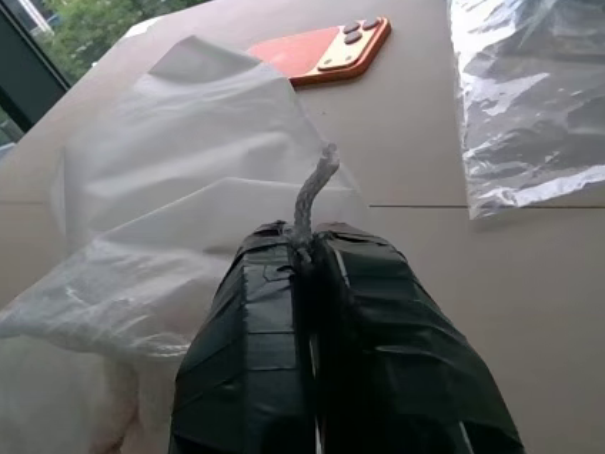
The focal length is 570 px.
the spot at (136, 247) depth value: 13.4 cm.
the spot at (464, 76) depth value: 34.2 cm.
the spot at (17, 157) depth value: 69.4 cm.
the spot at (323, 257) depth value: 8.2 cm.
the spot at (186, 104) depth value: 20.5 cm.
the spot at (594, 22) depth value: 30.8 cm.
